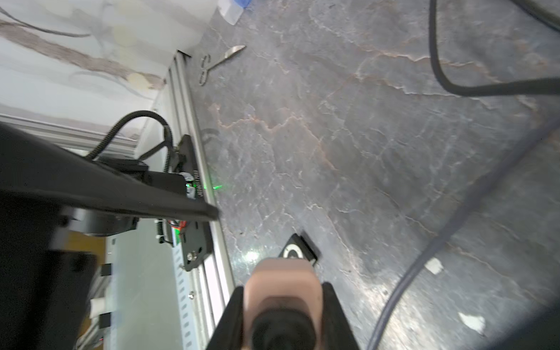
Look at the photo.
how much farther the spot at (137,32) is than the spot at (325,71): 23.8 cm
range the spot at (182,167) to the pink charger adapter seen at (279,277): 36.0 cm
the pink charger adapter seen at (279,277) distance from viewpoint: 7.5 cm
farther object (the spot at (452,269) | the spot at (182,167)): the spot at (182,167)
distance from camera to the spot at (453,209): 14.2 cm
